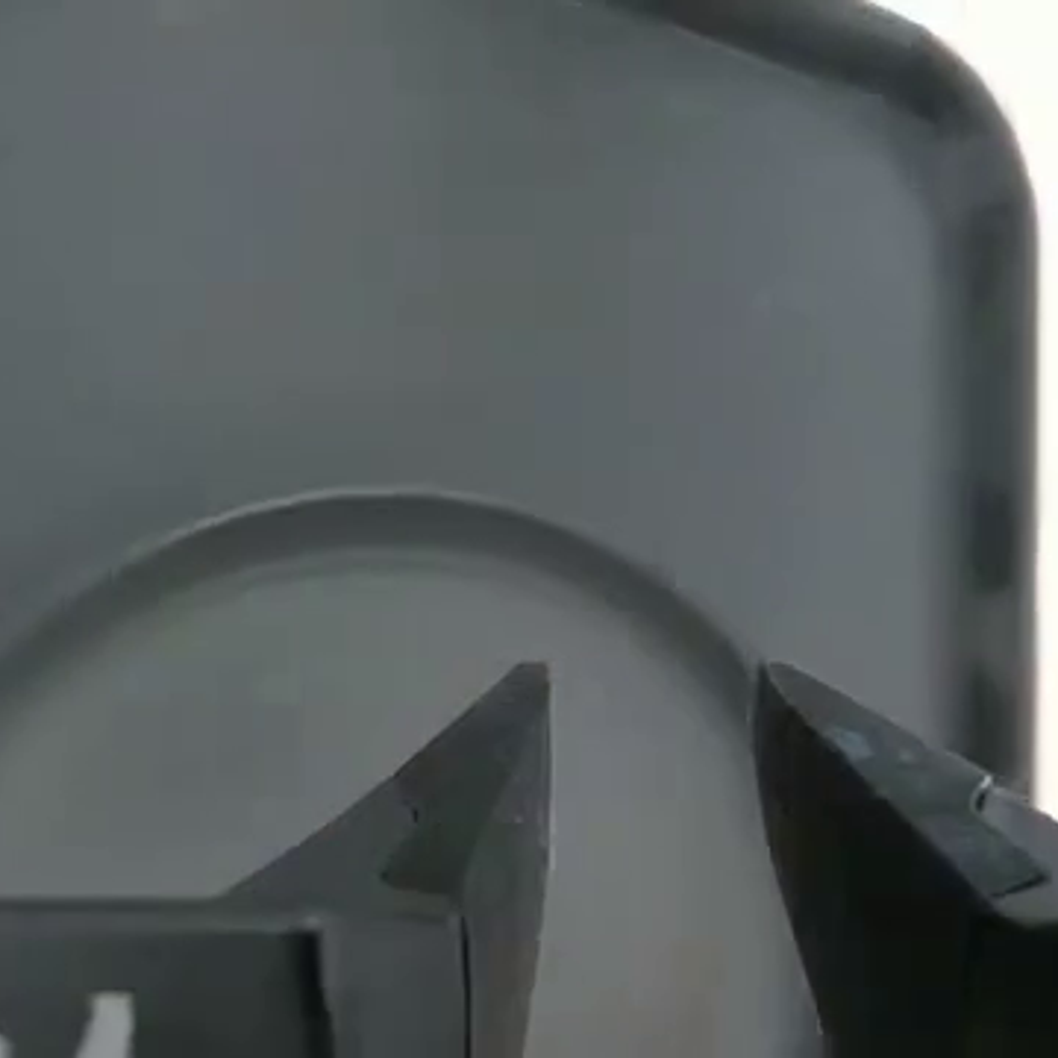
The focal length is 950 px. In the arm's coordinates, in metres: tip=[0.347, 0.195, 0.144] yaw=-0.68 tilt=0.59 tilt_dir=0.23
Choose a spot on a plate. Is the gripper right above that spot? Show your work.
Plate: at (321, 630)
Where the gripper would land: (393, 656)
Error right in the image: about -0.018 m
Error up in the image: about 0.007 m
Image right, in the arm's axes = (cos(yaw), sin(yaw)) = (cos(-0.68), sin(-0.68)) = (0.778, -0.629)
Image up, in the arm's axes = (-sin(yaw), cos(yaw)) = (0.629, 0.778)
Move = error right * image right + error up * image up = -0.018 * (0.778, -0.629) + 0.007 * (0.629, 0.778) = (-0.010, 0.017) m
Goal = tip + move = (0.347, 0.195) + (-0.010, 0.017) = (0.337, 0.212) m
Length of the move = sqrt((-0.010)^2 + 0.017^2) = 0.01972 m
Lined up (within 0.02 m)? 0.01972 < 0.02, so yes
